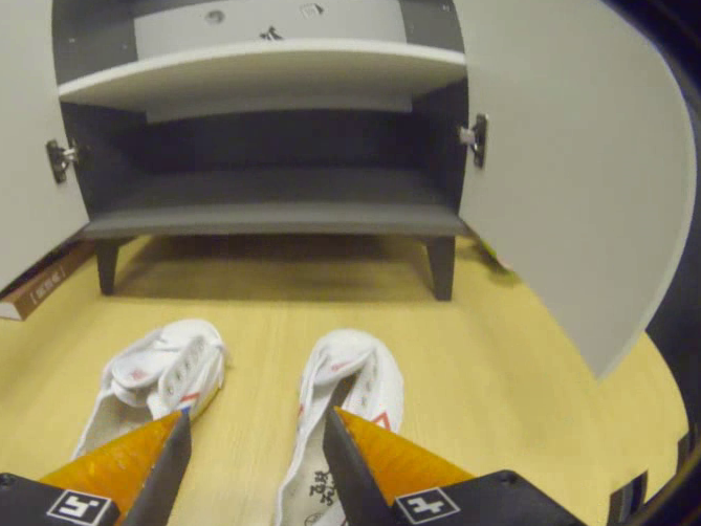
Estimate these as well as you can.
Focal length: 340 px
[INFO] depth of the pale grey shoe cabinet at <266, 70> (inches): 13.0
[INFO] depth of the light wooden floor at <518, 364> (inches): 13.1
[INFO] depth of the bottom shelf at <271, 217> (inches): 13.7
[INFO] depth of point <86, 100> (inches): 11.3
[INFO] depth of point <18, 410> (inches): 7.1
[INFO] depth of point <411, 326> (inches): 15.0
